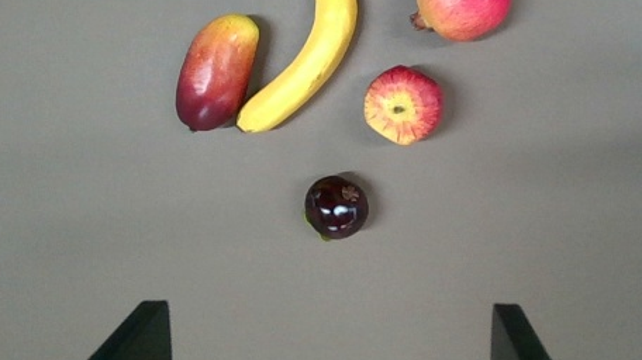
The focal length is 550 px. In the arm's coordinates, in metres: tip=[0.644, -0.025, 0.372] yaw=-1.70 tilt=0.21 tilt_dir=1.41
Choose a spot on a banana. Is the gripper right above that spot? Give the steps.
Banana: pixel (290, 90)
Spot straight below the gripper: (435, 156)
Gap right in the picture ≈ -0.131 m
Gap up in the picture ≈ 0.067 m
Picture right, in the arm's axes = (cos(yaw), sin(yaw)) = (cos(-1.70), sin(-1.70)) = (-0.129, -0.992)
Picture up, in the arm's axes = (-sin(yaw), cos(yaw)) = (0.992, -0.129)
Move = gap right * picture right + gap up * picture up = -0.131 * (-0.129, -0.992) + 0.067 * (0.992, -0.129) = (0.083, 0.121) m
New position = tip + move = (0.644, -0.025) + (0.083, 0.121) = (0.727, 0.096) m
Length of the move = sqrt(0.083^2 + 0.121^2) = 0.147 m
Lined up (within 0.02 m)? 0.147 >= 0.02, so no
